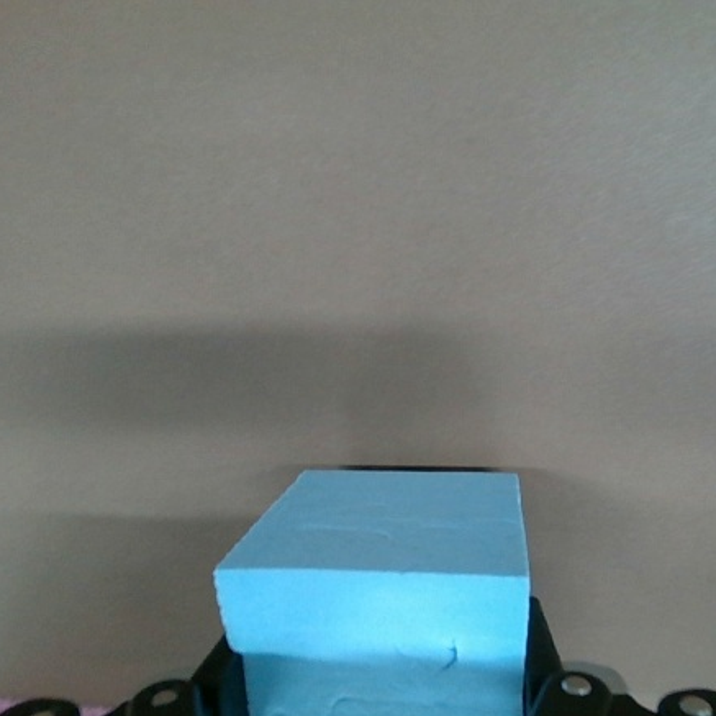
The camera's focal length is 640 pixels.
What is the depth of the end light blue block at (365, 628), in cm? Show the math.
Real span: about 6.0 cm
Opposite edges: (225, 628), (526, 628)
Apparent span = 526 - 225 = 301 px
Depth = focal length * real span / apparent span = 640 * 6.0 / 301 = 12.8 cm
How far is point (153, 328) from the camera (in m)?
0.190
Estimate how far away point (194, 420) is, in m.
0.194
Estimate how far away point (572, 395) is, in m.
0.181
